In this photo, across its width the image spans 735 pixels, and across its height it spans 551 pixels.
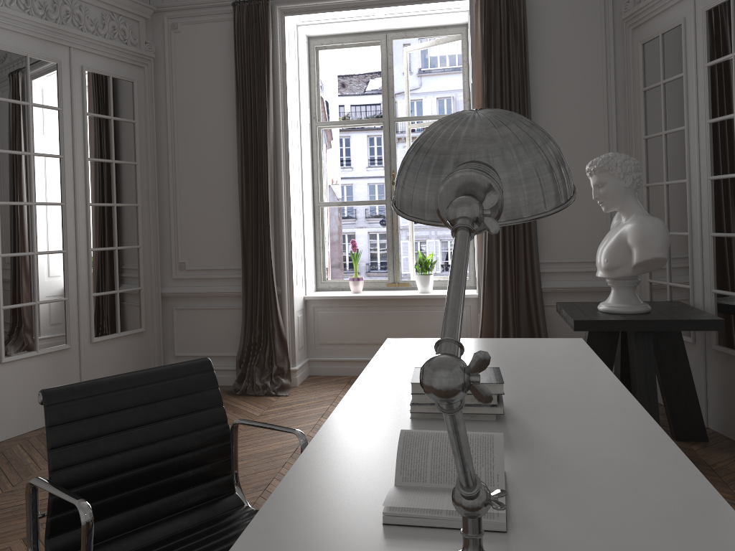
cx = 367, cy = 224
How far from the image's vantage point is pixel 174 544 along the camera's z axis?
62.5 inches

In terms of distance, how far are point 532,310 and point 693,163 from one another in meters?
1.52

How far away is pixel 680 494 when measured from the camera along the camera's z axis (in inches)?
49.5

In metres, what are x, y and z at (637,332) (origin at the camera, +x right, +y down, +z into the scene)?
(1.47, 0.59, 3.47)

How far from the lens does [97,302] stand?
470 centimetres

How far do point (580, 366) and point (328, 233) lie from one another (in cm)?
639

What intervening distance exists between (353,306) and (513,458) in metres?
3.99

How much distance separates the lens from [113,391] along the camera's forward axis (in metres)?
1.66

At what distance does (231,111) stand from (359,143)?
353cm

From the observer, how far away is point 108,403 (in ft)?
5.37

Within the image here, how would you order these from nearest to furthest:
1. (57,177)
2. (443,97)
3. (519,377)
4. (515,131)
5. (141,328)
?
(515,131), (519,377), (57,177), (141,328), (443,97)

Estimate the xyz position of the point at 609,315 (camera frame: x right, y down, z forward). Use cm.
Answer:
(134, 51, 353)

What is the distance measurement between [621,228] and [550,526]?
8.79ft

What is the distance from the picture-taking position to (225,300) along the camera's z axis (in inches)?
207

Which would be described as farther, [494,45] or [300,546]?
[494,45]

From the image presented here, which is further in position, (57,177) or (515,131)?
(57,177)

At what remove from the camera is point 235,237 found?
17.2ft

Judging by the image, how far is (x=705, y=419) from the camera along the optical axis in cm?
385

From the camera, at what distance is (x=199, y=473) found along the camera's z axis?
1776 millimetres

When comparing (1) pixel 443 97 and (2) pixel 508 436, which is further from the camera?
(1) pixel 443 97

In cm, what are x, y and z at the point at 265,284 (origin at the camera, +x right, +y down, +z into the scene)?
(-82, 48, 507)

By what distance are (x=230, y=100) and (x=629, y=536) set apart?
4.70 metres

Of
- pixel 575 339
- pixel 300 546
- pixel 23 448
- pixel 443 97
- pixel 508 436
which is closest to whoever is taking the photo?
pixel 300 546
